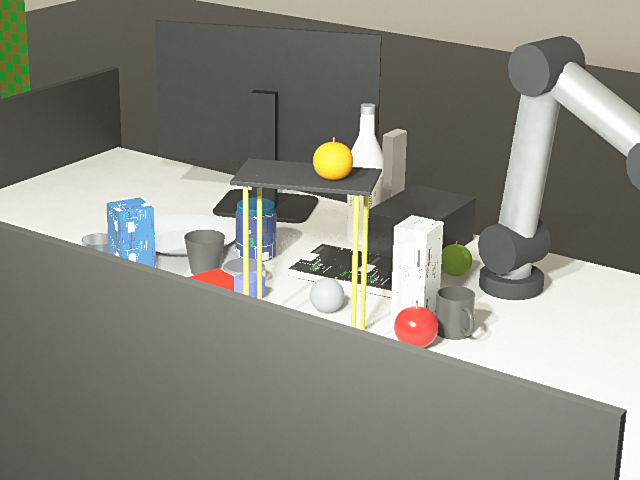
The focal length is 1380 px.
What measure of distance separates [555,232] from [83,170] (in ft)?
6.58

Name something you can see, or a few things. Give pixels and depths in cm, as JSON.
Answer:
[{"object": "box", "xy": [416, 264], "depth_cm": 251.9}, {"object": "mug", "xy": [455, 312], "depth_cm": 251.3}]

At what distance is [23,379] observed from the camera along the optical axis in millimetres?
2368

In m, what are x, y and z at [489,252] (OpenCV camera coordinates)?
(0.334, 0.025, 2.709)

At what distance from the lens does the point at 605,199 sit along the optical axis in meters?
5.15

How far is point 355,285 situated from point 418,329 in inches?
5.68

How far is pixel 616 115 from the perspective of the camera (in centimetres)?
249.0

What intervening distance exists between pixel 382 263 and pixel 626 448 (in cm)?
79.6

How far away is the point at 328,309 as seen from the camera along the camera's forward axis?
8.569 feet

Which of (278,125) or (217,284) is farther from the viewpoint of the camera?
(278,125)

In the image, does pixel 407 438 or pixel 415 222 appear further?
pixel 415 222

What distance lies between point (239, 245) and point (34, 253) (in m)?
0.68

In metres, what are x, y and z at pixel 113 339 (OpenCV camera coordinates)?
(-0.331, 0.160, 2.206)

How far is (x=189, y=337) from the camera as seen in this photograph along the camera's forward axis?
2105 millimetres

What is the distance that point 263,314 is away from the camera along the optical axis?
78.88 inches

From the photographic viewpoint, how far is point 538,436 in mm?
1790

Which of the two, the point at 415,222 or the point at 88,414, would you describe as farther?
the point at 415,222

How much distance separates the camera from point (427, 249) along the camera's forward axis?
98.60 inches
